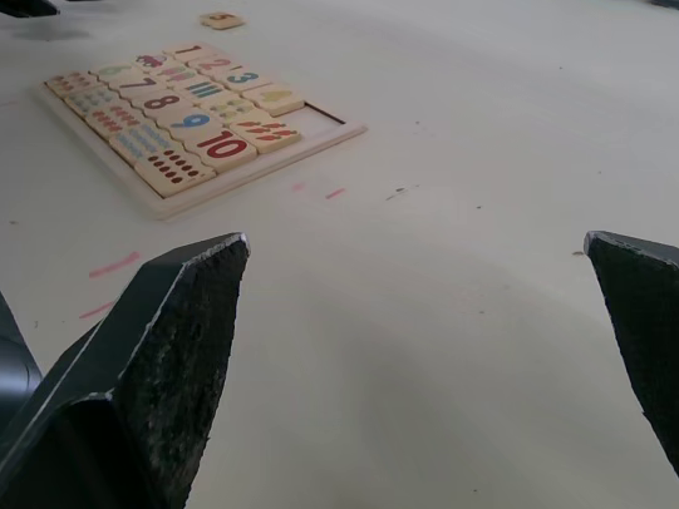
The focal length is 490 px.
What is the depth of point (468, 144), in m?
0.272
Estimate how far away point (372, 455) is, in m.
0.136
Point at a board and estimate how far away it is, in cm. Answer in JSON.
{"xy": [195, 119], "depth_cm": 28.5}
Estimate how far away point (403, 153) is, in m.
0.265
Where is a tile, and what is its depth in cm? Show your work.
Pixel: (220, 19)
Endpoints: (200, 21), (242, 21)
Apparent span = 242 - 200 = 42 px
True span ≈ 3.8 cm
Depth = focal length · true span / apparent span = 490 · 3.8 / 42 = 44.3 cm
